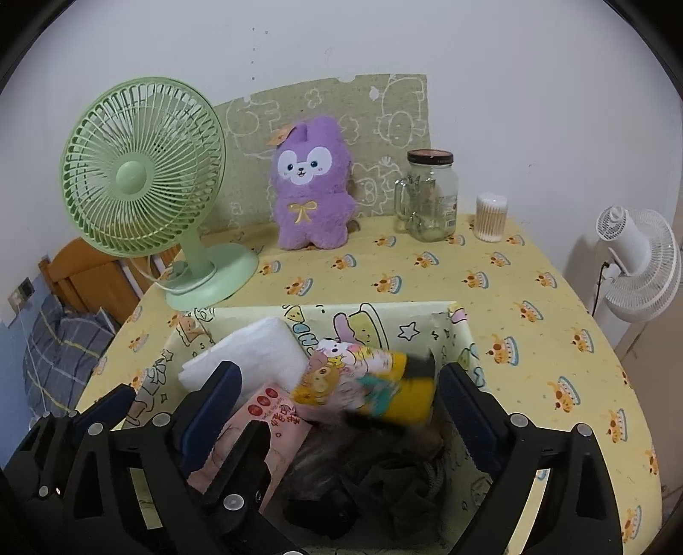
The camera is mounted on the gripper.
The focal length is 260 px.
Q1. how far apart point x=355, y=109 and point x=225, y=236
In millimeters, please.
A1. 366 millimeters.

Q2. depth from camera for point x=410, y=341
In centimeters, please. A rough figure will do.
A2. 17 centimeters.

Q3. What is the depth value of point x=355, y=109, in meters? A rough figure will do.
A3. 0.38 meters.

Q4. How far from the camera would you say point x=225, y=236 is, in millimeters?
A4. 517 millimeters.

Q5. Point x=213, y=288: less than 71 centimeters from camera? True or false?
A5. True.

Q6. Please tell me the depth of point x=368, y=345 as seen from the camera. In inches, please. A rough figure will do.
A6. 7 inches.

